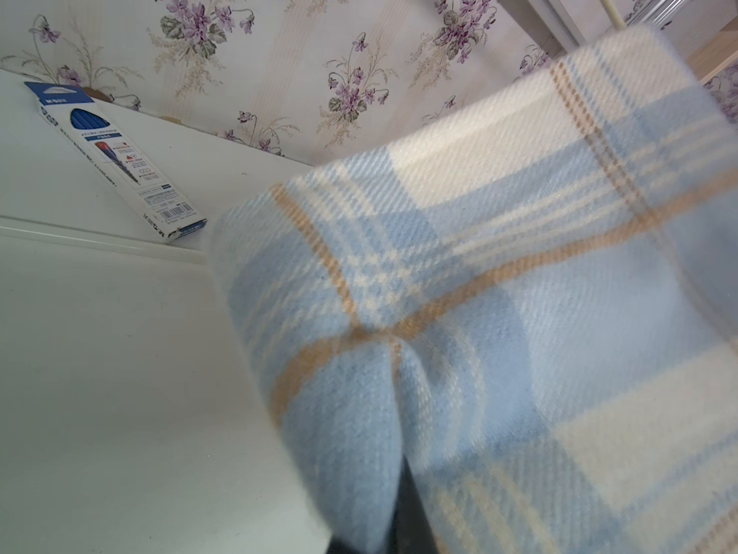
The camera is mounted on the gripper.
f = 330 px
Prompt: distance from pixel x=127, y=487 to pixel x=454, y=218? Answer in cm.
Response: ~26.8 centimeters

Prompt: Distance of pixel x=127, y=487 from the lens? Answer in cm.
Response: ~23.0 centimeters

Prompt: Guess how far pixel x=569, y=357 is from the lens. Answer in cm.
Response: ~11.8 centimeters

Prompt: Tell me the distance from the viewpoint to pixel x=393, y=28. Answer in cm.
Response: ~50.1 centimeters

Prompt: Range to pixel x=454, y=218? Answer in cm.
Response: ~12.9 centimeters

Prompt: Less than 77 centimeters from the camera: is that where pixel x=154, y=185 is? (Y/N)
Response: Y

